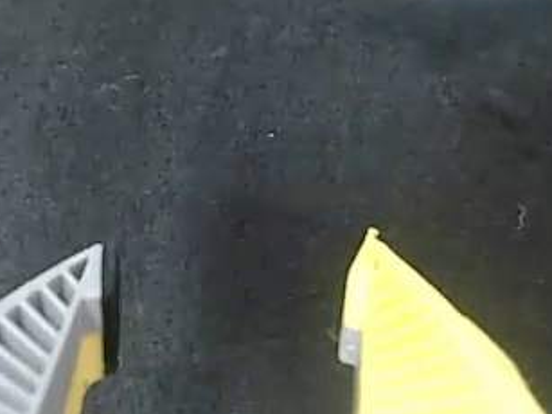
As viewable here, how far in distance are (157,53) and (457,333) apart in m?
0.076

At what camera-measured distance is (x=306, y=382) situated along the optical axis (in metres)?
0.155

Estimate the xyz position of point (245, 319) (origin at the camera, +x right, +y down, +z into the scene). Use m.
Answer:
(-0.006, 0.021, 0.154)

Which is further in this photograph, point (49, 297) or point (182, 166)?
point (182, 166)

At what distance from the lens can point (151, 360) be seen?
15.3 centimetres

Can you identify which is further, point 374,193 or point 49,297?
point 374,193

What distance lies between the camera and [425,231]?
0.511ft

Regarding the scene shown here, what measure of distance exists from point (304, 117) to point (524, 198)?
0.136 feet

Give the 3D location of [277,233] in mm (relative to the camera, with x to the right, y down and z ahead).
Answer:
(0, 5, 154)

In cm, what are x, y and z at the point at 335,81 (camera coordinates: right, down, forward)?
(1.1, -2.3, 15.3)

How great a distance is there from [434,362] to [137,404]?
6.9 cm

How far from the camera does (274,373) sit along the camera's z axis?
15.5 cm

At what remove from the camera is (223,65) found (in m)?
0.152

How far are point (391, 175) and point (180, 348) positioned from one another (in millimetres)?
50

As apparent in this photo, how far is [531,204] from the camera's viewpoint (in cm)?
15.7

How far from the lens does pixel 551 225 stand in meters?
0.157

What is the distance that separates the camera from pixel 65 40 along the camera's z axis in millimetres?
149

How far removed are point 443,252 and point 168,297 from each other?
0.167 ft

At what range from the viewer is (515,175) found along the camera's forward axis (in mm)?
156

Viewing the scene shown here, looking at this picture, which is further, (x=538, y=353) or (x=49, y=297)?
(x=538, y=353)

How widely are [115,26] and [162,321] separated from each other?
0.056 metres
